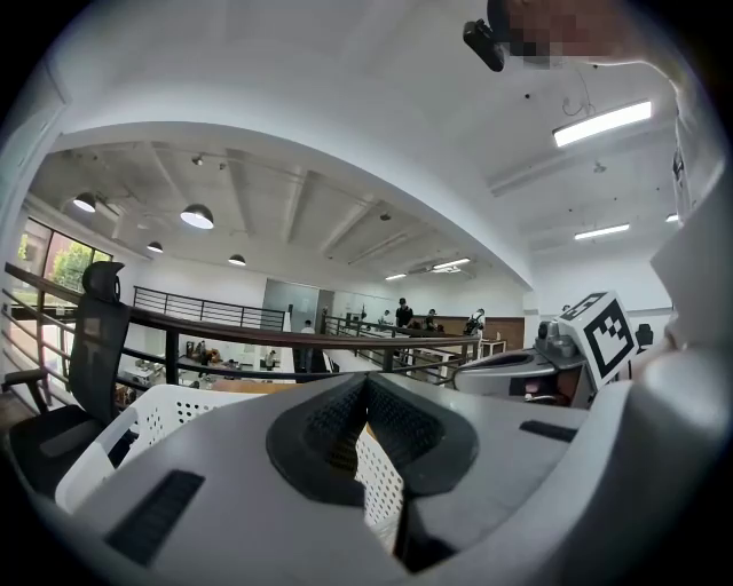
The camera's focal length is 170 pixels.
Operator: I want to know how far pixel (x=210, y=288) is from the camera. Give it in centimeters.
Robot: 471.1 centimeters
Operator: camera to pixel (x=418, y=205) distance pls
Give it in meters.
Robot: 1.432 meters
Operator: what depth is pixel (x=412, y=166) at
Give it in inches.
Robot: 57.1 inches
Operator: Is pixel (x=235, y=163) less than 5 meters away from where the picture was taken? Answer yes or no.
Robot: yes
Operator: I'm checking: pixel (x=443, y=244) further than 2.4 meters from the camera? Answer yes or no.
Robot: yes
